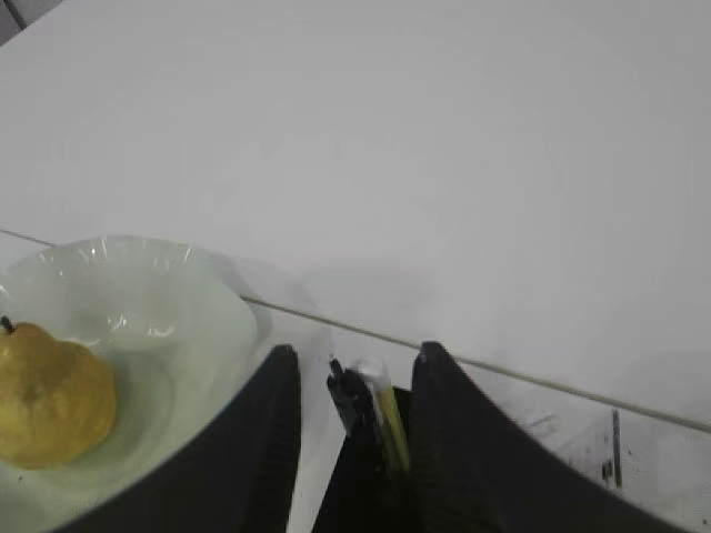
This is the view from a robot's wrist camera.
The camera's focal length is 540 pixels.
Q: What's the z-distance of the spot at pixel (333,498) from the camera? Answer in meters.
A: 0.212 meters
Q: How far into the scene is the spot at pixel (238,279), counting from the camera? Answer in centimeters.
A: 41.3 centimeters
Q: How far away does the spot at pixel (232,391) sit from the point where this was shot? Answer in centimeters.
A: 35.4 centimeters
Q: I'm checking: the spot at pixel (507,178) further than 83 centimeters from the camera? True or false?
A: false
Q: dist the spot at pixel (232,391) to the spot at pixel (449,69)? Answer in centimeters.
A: 37.9 centimeters
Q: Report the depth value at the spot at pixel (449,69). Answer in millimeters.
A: 553 millimeters
